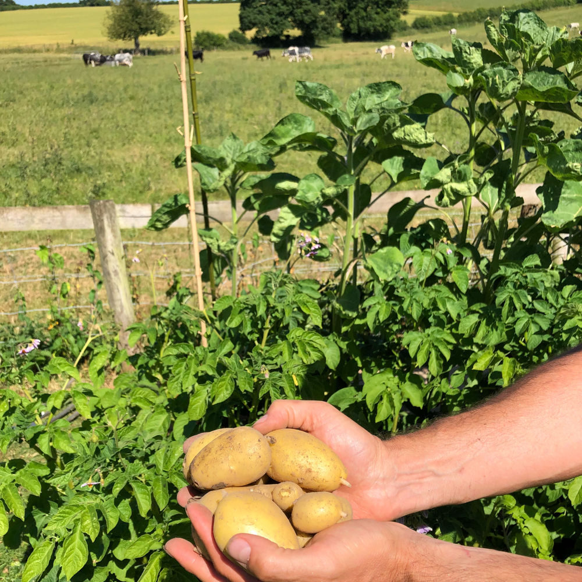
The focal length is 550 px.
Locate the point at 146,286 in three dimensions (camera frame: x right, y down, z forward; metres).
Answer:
(-1.52, -0.05, 5.73)

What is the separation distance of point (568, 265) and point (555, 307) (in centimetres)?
70

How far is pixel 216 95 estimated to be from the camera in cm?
1931

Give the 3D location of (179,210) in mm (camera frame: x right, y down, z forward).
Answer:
(-593, -426, 2908)

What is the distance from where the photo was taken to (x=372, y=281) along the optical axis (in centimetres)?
275

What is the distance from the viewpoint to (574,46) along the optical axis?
2.30 meters

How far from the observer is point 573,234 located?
3.01 metres

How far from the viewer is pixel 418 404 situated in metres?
2.12

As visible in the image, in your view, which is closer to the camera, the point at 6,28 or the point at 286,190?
the point at 286,190

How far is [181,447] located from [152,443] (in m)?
0.20

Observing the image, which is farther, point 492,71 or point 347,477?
point 492,71

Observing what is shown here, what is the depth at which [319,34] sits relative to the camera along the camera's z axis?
2114 inches

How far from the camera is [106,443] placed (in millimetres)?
1962

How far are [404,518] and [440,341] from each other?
0.73 m

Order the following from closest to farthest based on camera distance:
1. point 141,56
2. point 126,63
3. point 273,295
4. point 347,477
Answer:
point 347,477, point 273,295, point 126,63, point 141,56

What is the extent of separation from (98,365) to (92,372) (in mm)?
42

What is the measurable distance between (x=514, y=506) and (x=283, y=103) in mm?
16957

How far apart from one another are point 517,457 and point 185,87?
6.95ft

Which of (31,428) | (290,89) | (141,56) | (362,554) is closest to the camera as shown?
(362,554)

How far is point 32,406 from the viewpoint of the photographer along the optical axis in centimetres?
213

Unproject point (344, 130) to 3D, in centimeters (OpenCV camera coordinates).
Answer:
(26, -77, 263)

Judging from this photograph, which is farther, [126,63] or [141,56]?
[141,56]

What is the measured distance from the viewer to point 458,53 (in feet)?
8.41
